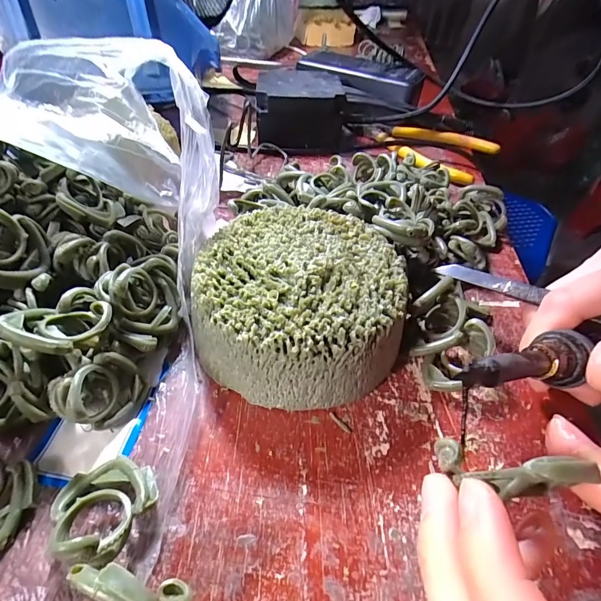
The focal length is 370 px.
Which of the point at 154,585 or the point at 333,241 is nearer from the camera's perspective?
the point at 154,585

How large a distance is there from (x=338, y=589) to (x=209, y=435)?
74 millimetres

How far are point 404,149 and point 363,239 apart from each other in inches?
7.86

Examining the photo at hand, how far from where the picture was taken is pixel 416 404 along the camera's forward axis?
0.175 m

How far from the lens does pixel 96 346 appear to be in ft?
0.512

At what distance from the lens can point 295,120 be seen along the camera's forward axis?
0.330 m

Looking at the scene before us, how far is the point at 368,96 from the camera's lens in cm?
35.0

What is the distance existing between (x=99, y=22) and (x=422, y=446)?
370 mm

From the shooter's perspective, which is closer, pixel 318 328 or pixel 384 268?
pixel 318 328

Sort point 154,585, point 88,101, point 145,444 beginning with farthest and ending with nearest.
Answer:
1. point 88,101
2. point 145,444
3. point 154,585

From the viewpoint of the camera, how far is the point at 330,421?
0.167 metres

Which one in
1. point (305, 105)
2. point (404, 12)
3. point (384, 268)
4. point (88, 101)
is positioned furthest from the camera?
point (404, 12)

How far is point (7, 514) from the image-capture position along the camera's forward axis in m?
0.131

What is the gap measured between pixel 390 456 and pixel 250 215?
0.137m

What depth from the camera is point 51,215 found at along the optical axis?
200mm

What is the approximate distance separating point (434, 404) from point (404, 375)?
0.064ft

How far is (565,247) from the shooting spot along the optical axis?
4.879 feet

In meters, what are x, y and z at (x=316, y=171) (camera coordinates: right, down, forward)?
(0.014, -0.114, 0.325)

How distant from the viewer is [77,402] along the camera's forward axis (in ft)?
0.446

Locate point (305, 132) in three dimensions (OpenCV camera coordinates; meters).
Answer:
(0.005, -0.153, 0.336)

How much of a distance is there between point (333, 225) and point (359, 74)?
0.846ft

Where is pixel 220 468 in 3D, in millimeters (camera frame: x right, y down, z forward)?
(-33, 69, 151)

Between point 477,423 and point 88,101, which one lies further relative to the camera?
point 88,101
